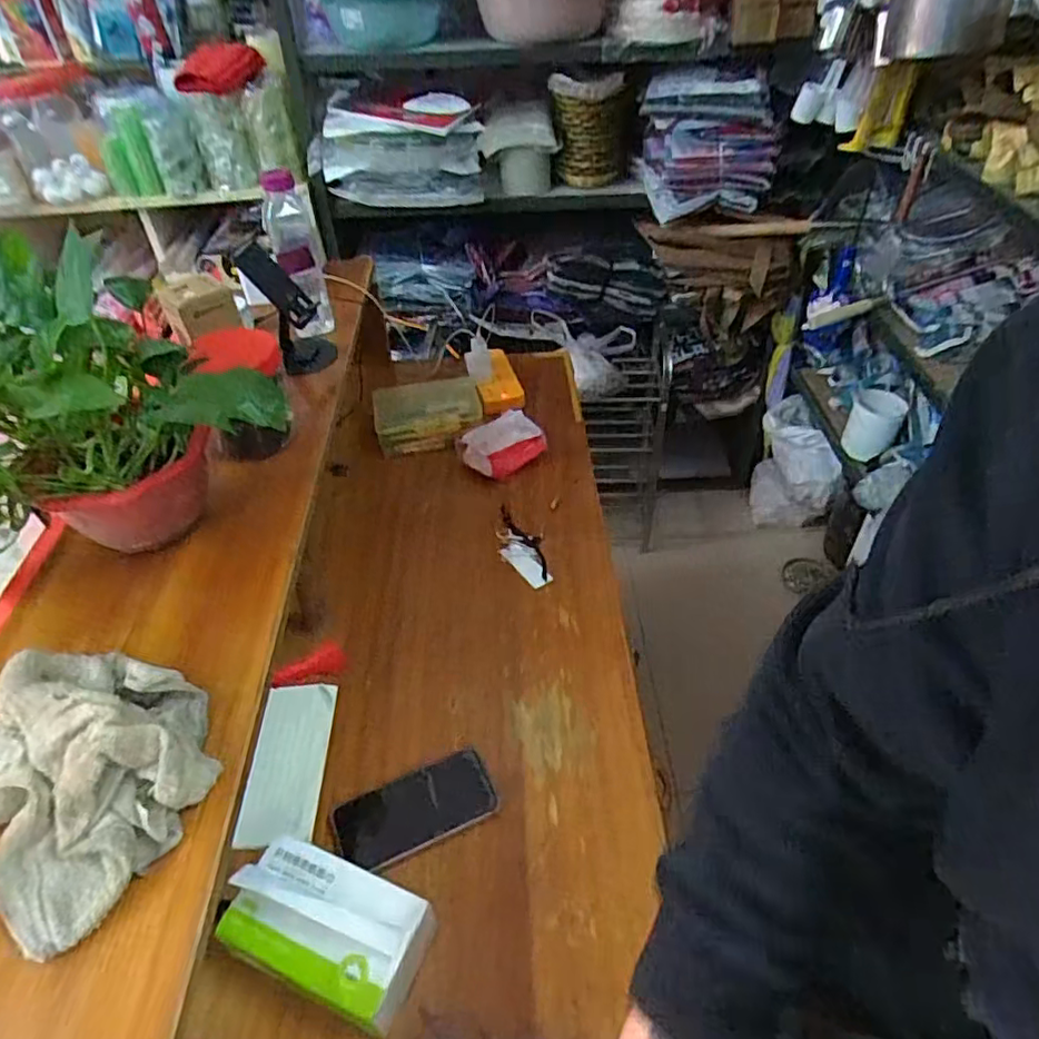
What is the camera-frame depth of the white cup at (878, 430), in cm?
151.1
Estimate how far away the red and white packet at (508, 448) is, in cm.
107.9
